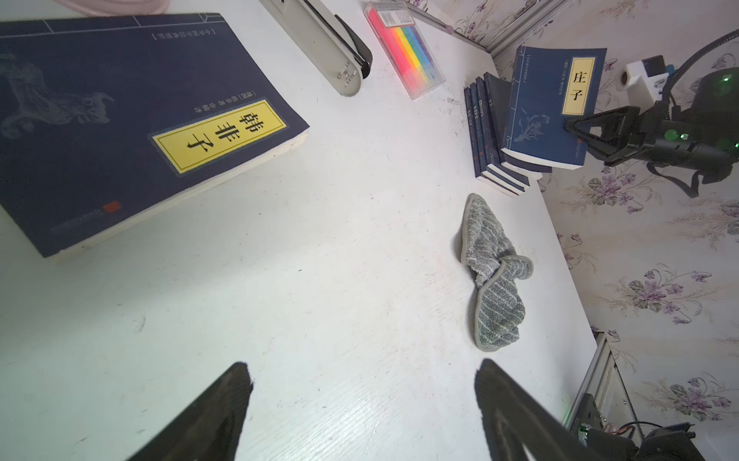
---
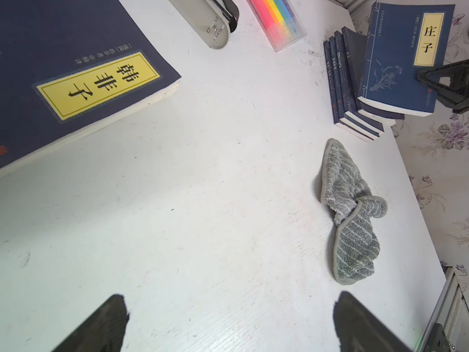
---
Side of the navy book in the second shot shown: right.
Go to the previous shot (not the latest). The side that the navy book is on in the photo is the right.
